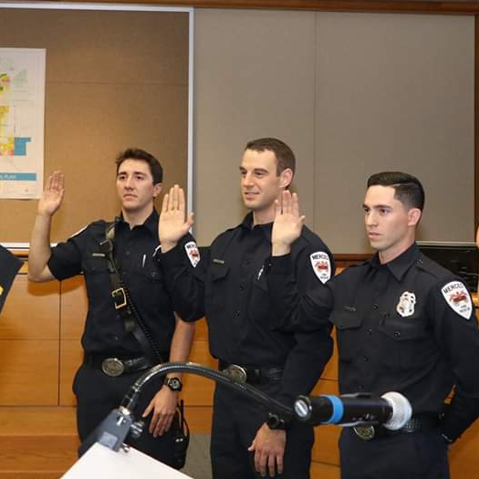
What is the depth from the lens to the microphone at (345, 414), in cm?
148.2
